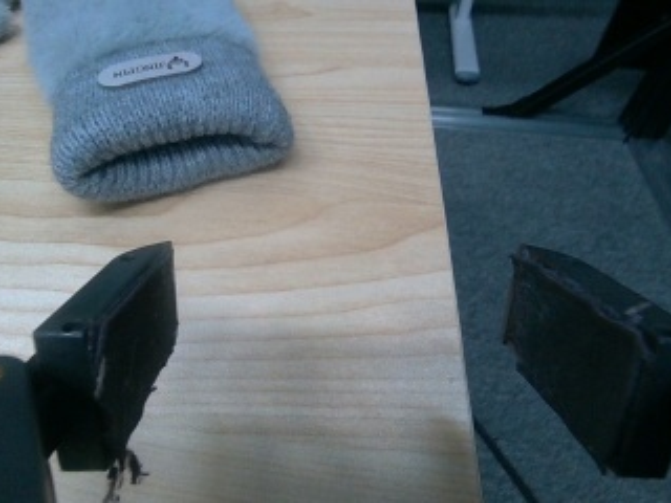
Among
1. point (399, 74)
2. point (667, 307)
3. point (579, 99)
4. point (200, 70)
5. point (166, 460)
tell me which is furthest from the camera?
point (579, 99)

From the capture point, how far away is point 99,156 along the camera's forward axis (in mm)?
146

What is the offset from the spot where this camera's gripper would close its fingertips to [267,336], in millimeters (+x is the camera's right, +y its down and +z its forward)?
(-19, 19, 21)

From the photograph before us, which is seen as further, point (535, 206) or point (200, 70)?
point (535, 206)

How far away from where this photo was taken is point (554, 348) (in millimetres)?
86

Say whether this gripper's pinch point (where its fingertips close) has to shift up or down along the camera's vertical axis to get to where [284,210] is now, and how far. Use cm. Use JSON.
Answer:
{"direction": "up", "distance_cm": 2.1}

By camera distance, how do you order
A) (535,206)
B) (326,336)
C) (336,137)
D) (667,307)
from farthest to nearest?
(535,206)
(667,307)
(336,137)
(326,336)

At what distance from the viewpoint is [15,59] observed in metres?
0.229

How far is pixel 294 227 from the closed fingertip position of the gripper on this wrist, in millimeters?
52

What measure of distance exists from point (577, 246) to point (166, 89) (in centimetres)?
104.5

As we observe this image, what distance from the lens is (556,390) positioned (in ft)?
0.281

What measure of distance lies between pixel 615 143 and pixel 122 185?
139.7 cm

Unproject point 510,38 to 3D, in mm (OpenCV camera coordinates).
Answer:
(594, -730, 1612)

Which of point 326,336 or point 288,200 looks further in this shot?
point 288,200

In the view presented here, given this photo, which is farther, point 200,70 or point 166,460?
point 200,70

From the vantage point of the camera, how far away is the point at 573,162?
3.954ft

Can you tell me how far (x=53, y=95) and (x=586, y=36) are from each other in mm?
1881

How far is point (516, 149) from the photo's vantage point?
4.029 ft

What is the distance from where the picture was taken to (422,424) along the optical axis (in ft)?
0.393

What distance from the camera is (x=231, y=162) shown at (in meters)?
0.169

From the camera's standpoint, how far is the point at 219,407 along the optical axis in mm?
119

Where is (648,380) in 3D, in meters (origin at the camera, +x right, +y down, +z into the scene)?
(0.044, 0.018, 0.068)

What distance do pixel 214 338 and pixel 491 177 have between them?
1.123 m

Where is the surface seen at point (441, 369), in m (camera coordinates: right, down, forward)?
(0.029, 0.033, 0.130)

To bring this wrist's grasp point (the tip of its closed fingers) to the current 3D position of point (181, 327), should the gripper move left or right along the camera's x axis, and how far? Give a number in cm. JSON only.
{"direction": "left", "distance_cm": 4.5}

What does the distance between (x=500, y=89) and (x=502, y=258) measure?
2.145 feet

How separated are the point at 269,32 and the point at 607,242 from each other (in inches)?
39.50
